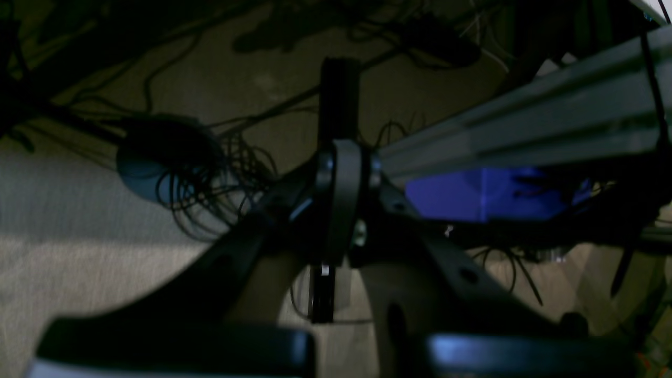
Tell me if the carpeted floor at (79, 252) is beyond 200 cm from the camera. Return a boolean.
false
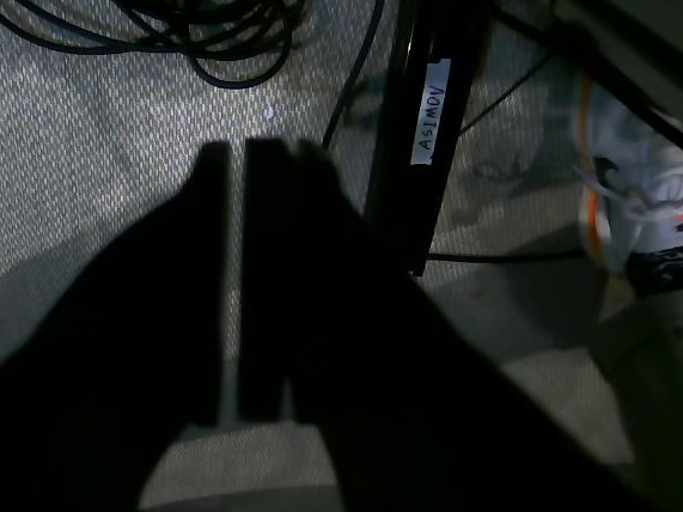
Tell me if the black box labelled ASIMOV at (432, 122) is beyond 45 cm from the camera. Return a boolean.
true
